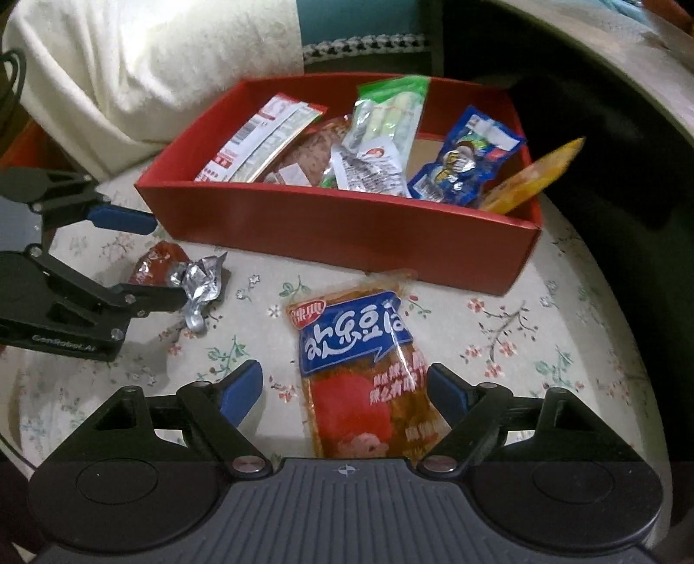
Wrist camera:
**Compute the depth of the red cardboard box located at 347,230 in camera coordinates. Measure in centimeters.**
Roughly 18.8 cm.

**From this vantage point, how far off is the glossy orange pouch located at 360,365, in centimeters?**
Roughly 17.0 cm.

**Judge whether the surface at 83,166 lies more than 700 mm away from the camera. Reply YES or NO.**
NO.

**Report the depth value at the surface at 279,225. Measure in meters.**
Roughly 0.202 m.

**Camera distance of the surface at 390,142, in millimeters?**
Roughly 235 mm.

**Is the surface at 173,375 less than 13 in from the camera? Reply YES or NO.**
YES.

